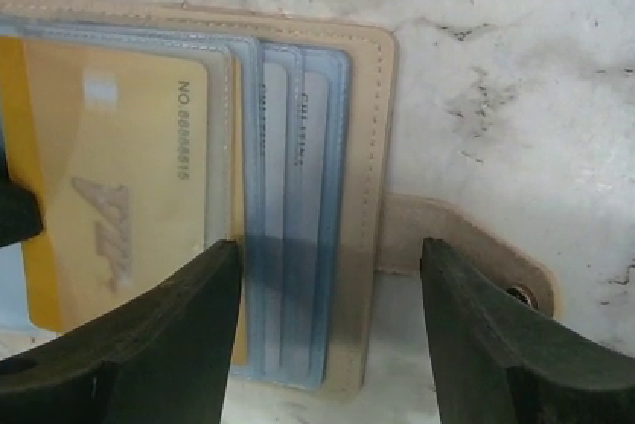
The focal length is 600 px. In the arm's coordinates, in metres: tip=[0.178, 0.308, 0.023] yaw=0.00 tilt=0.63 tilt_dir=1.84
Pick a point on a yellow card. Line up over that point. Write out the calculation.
Yellow card: at (102, 124)
Spot straight below the gripper: (335, 245)
Gap right in the picture ≈ -0.056 m
Gap up in the picture ≈ 0.033 m
Picture right, in the arm's axes = (cos(yaw), sin(yaw)) = (cos(0.00), sin(0.00)) = (1.000, 0.000)
Picture up, in the arm's axes = (-sin(yaw), cos(yaw)) = (0.000, 1.000)
Move = gap right × picture right + gap up × picture up = -0.056 × (1.000, 0.000) + 0.033 × (0.000, 1.000) = (-0.056, 0.033) m
Target = tip + move = (0.178, 0.308) + (-0.056, 0.033) = (0.122, 0.341) m
Length of the move = √((-0.056)² + 0.033²) = 0.065 m
Lined up before the move (within 0.02 m)? 0.065 ≥ 0.02, so no
